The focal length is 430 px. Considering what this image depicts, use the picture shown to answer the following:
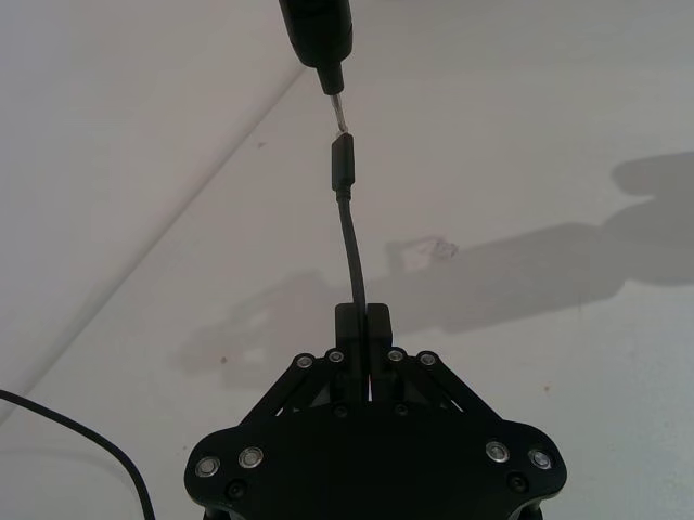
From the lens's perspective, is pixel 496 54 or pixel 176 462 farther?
pixel 496 54

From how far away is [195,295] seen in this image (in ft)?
1.27

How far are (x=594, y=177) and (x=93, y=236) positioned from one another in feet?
1.48

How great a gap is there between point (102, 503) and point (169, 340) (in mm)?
124

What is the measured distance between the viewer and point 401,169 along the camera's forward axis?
39.4cm

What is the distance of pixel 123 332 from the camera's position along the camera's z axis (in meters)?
0.39

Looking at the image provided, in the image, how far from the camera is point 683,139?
30.9cm

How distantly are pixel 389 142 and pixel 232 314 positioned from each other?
0.744 feet

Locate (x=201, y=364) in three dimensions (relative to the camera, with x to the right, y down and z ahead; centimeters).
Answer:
(-11.4, 8.1, 33.5)

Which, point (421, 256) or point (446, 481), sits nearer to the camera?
point (446, 481)

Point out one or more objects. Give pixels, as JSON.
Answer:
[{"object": "cord", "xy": [349, 232]}]

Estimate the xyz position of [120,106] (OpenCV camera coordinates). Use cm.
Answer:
(-22.9, -15.8, 43.0)

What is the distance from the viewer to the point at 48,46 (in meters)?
0.36

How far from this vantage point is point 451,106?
1.414 feet

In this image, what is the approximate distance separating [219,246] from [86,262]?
13.4 cm

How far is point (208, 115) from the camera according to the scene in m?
0.52

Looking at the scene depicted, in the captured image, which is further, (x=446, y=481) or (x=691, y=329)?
(x=691, y=329)

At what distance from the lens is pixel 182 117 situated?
49.4cm
